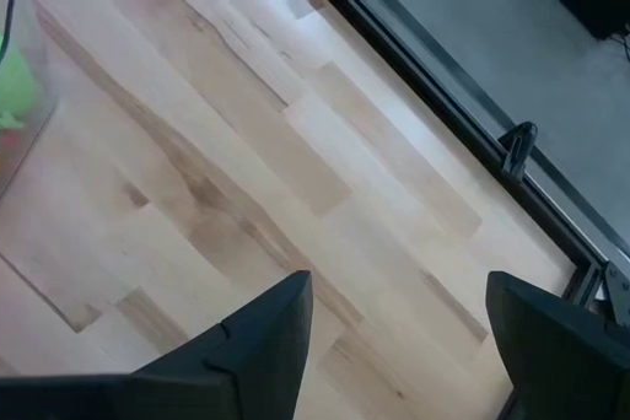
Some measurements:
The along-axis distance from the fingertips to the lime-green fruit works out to 158 millimeters.
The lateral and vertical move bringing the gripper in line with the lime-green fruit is 233 millimeters left and 42 millimeters up.
